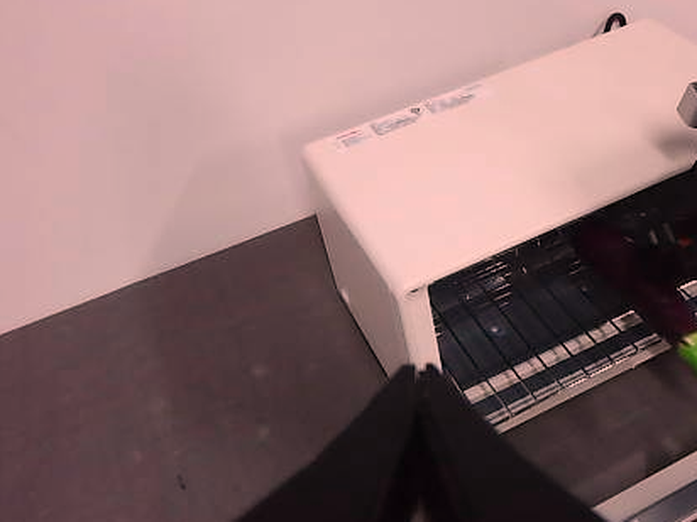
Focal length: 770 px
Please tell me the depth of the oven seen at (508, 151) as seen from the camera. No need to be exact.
60 cm
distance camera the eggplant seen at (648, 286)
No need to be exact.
60 cm
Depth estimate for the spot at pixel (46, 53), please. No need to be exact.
72 cm
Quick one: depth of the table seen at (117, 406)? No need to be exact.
77 cm
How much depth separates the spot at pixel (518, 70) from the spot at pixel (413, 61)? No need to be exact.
17 cm
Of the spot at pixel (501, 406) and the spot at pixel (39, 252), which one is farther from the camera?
the spot at pixel (39, 252)
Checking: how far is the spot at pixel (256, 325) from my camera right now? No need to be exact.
81 cm
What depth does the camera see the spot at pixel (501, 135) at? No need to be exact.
61 cm
